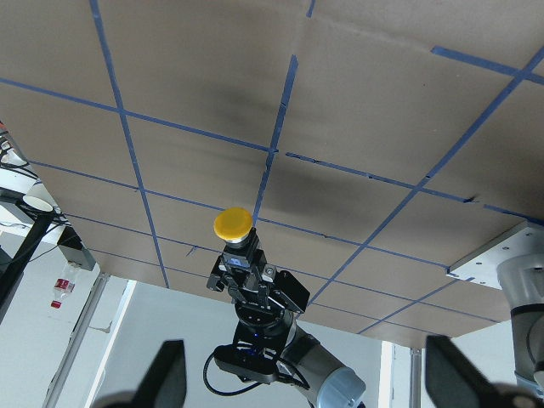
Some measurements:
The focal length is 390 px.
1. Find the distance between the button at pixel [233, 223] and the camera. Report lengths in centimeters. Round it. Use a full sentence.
The button at pixel [233, 223] lies at roughly 41 cm from the camera.
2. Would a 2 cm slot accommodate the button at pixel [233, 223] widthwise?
No
